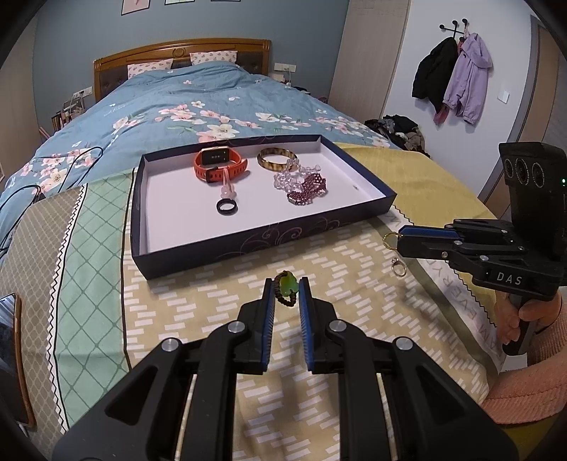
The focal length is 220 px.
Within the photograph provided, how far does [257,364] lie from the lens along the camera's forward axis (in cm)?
6.6

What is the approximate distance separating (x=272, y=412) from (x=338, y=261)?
0.15m

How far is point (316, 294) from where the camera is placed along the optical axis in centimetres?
17.7

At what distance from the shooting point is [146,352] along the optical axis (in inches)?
4.47

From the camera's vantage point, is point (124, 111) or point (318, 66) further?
point (318, 66)

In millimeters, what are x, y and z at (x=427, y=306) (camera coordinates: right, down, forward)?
(144, 78, 178)

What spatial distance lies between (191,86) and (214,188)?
4.445ft

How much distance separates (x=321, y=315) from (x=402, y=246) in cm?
10.2

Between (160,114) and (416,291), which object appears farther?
(160,114)

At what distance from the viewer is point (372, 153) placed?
41.6cm

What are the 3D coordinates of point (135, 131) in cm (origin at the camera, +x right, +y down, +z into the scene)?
(-42.2, -27.3, 46.1)

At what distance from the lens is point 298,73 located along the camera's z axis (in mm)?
2045

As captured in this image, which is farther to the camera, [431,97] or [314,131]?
[431,97]

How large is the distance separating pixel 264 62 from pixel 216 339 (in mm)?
2414

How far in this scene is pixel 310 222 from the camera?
0.21 meters

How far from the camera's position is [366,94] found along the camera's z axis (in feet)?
6.02

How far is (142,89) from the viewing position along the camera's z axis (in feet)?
3.53
